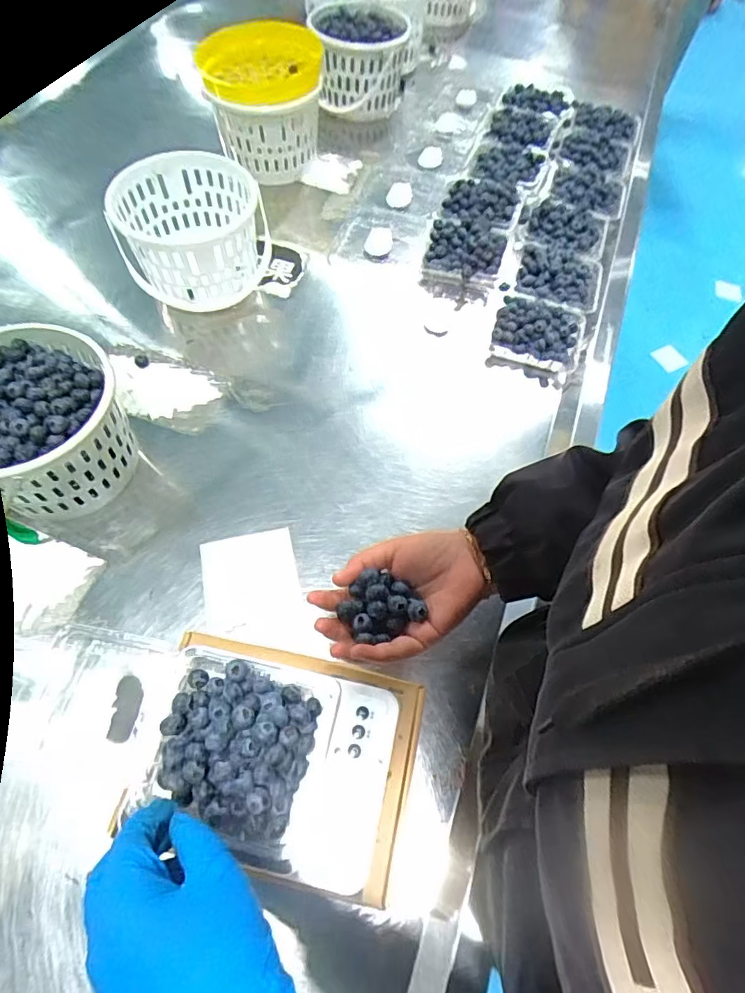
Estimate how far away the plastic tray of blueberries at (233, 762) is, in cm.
38.3
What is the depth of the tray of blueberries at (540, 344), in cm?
67.4
